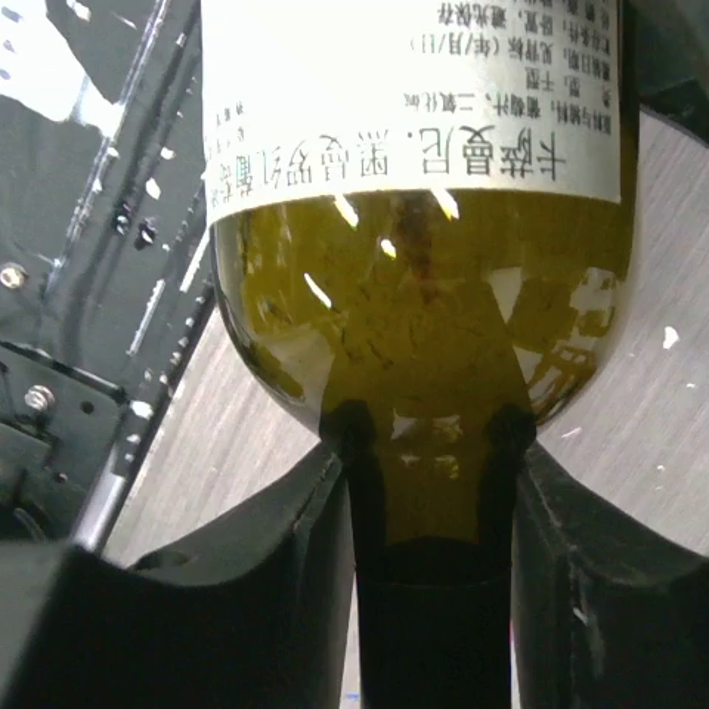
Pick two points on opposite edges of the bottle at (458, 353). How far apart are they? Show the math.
Real span ~ 6.6 cm
Opposite edges: (240, 353), (609, 353)
Span in pixels = 609 - 240 = 369 px
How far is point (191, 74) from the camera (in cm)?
25.7
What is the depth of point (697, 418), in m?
0.314
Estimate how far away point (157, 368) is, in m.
0.294
